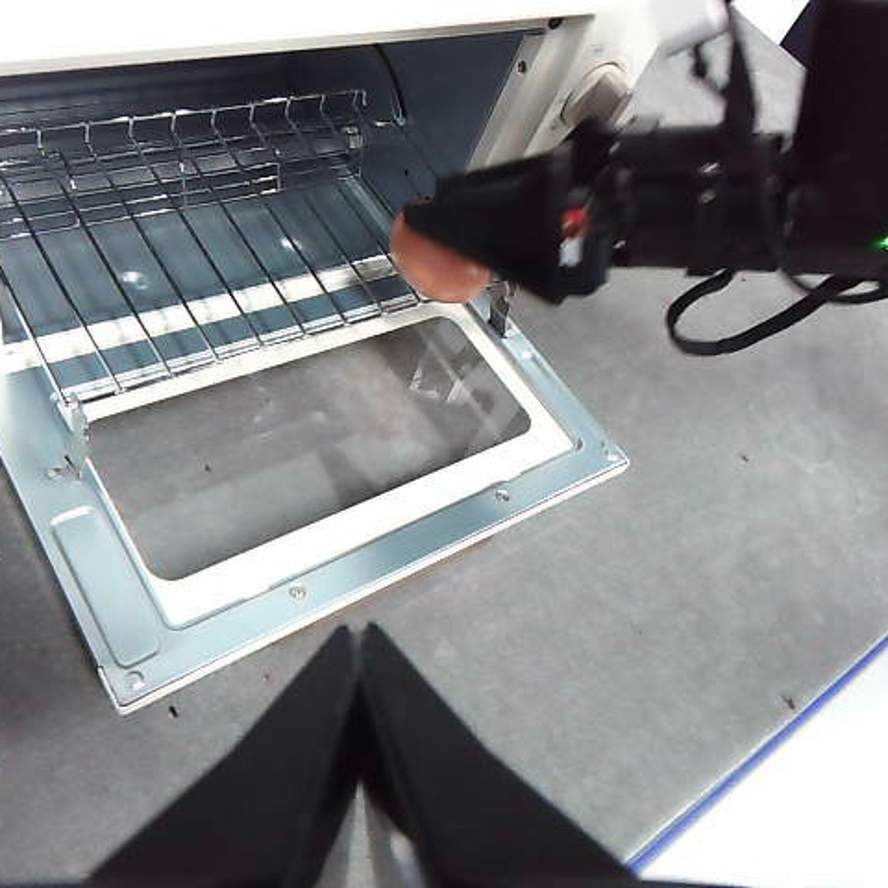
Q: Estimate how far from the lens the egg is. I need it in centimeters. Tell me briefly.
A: Roughly 38.7 cm from the viewpoint.
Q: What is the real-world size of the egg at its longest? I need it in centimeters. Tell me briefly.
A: Maybe 4.8 cm.
